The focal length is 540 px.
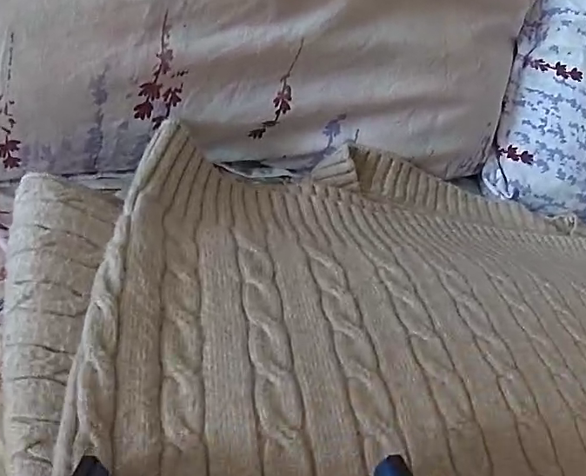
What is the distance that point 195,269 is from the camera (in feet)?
0.56

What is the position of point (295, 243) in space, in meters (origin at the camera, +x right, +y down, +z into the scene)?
(0.001, 0.002, 0.200)

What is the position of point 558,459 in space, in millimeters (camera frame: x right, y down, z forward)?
(84, 64, 140)

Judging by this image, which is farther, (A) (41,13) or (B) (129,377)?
(A) (41,13)

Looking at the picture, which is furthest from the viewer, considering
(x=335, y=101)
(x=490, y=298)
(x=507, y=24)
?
(x=507, y=24)

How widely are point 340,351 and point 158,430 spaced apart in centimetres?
6.0

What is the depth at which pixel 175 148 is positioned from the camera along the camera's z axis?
0.695ft

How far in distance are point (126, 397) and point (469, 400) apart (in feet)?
0.33

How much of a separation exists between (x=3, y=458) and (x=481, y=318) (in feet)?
0.54

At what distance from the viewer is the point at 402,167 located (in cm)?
28.3

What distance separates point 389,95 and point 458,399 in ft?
0.53

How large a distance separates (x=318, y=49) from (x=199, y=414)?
0.543ft

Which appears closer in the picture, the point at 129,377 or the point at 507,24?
the point at 129,377

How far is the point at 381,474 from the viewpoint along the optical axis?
0.11 meters

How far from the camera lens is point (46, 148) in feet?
0.68

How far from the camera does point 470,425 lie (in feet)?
0.47

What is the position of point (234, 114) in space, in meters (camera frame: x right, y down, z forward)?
(-0.025, -0.056, 0.233)

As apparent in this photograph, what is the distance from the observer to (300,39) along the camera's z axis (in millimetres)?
218

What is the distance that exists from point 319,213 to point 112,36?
0.12 meters

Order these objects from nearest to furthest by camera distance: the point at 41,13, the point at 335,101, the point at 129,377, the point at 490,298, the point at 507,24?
the point at 129,377 < the point at 41,13 < the point at 490,298 < the point at 335,101 < the point at 507,24

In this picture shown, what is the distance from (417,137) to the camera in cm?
28.1

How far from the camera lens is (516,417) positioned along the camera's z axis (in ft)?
0.49

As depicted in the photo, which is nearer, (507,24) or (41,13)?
(41,13)
